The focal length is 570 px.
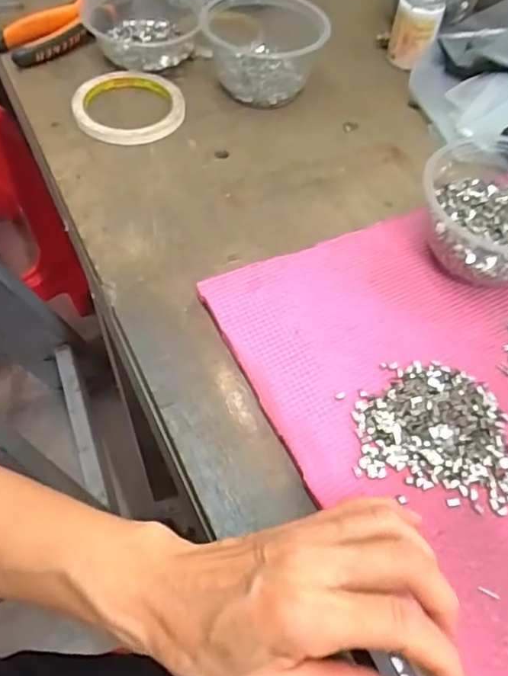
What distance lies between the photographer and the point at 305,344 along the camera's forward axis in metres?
0.381

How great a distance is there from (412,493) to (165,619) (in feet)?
0.503

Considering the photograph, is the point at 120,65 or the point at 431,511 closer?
the point at 431,511

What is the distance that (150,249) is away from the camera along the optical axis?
1.433 feet

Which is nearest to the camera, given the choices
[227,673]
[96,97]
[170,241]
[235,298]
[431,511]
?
[227,673]

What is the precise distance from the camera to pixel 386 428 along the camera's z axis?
344mm

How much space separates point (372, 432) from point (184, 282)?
175mm

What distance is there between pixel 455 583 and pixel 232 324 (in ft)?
0.663

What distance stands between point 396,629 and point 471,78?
1.727 feet

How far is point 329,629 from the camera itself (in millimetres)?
223

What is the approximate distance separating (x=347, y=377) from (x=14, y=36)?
46.1 centimetres

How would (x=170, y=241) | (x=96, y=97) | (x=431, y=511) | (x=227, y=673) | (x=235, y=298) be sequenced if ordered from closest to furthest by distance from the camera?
(x=227, y=673)
(x=431, y=511)
(x=235, y=298)
(x=170, y=241)
(x=96, y=97)

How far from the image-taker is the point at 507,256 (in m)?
0.392

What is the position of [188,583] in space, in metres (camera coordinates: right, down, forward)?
(-0.029, 0.109, 0.259)

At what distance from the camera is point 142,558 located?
0.901 feet

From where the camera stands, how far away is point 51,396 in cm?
115.3

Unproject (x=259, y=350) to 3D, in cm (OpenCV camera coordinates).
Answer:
(0.4, 0.8, 37.6)

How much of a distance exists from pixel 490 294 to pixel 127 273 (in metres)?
0.266

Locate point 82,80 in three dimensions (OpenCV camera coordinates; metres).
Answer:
(-0.162, -0.245, 0.545)

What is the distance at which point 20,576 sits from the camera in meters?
0.271

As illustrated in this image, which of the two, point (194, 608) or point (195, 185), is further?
point (195, 185)

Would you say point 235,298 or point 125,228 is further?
point 125,228

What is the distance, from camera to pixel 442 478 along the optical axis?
0.330m
